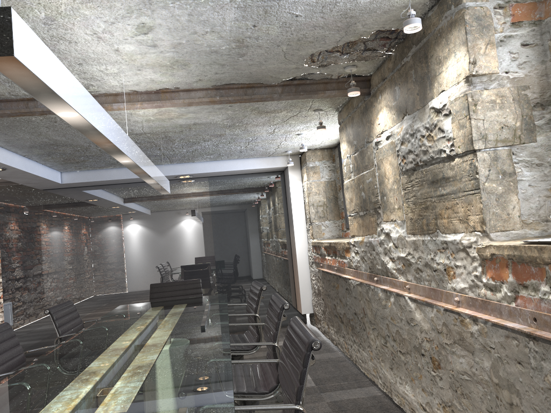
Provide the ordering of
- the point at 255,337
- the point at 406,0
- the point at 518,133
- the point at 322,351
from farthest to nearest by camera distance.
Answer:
the point at 322,351 > the point at 255,337 > the point at 406,0 > the point at 518,133

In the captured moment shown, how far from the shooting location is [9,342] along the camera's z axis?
8.42 feet

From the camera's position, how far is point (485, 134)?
191 cm

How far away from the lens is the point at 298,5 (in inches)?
80.6

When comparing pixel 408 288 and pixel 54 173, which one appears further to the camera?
pixel 54 173

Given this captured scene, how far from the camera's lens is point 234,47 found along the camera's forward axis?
95.4 inches

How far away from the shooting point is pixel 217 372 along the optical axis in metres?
1.71

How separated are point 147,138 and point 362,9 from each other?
2651 millimetres

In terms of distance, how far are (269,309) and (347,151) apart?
155 centimetres

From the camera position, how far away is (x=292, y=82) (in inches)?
122

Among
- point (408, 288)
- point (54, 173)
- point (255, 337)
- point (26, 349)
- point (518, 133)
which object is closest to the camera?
point (518, 133)

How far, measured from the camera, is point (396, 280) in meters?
2.84

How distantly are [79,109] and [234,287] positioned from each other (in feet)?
15.6

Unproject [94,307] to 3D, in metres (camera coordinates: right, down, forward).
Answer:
(-2.25, 1.26, 5.93)

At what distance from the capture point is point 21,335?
581 centimetres

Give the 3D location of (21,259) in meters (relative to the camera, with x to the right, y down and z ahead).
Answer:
(-3.13, 0.65, 5.87)

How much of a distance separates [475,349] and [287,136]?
313 cm

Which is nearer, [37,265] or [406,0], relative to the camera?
[406,0]

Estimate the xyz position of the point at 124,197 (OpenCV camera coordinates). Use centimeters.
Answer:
(-192, -12, 606)

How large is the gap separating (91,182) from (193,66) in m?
3.53

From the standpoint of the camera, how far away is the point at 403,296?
2818 millimetres

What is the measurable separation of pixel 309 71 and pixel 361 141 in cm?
73
